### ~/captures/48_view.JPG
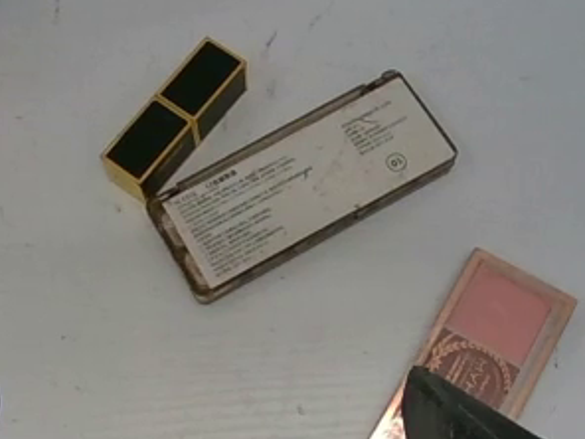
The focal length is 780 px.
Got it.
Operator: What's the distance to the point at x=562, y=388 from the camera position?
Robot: I'd estimate 315 millimeters.
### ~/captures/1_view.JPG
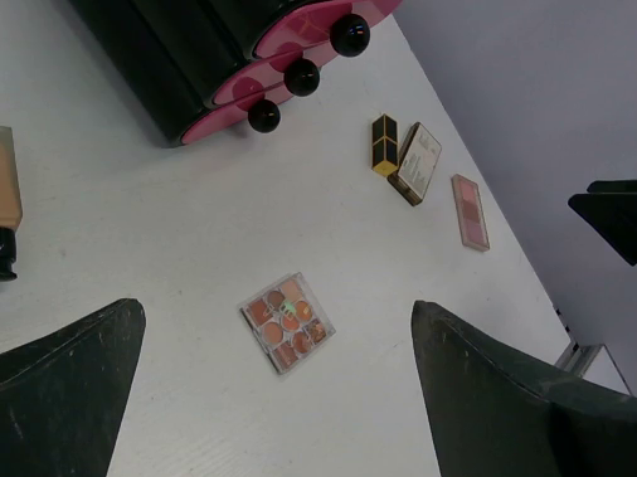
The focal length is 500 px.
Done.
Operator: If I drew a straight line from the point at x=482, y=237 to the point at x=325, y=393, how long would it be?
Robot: 362 millimeters
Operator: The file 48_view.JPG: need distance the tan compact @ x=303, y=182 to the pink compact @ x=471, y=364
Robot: Around 103 millimeters, point to point.
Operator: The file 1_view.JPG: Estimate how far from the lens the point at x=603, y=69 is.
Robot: 687 millimeters or so.
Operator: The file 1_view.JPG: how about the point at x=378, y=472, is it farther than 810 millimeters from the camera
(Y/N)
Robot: N
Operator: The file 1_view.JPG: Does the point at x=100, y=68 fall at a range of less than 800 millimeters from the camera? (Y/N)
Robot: Y
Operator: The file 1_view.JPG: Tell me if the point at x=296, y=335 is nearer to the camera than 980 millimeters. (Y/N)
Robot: Y
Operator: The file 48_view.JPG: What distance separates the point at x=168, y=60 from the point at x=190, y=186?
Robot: The distance is about 73 millimeters.
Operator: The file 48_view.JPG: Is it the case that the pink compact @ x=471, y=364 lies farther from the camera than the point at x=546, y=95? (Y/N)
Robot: N
